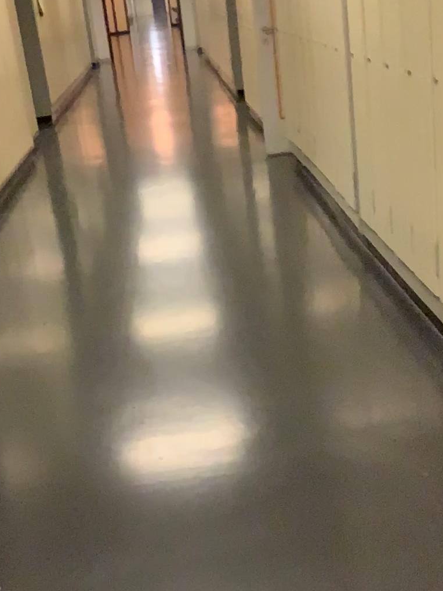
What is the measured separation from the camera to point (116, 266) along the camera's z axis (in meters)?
4.94

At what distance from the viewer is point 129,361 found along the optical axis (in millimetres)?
3655

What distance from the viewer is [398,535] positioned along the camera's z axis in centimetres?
235

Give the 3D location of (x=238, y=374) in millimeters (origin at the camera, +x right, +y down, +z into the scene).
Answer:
(61, 295, 3421)

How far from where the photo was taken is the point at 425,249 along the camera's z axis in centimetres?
348

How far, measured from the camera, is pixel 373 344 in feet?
11.8

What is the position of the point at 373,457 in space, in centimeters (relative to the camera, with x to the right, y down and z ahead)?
(45, 48, 274)

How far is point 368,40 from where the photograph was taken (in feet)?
12.8

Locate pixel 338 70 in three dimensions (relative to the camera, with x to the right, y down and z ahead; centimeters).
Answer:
(58, -112, 466)

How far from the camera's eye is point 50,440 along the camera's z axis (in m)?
3.07

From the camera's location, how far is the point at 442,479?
259 centimetres

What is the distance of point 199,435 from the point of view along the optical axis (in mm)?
2985
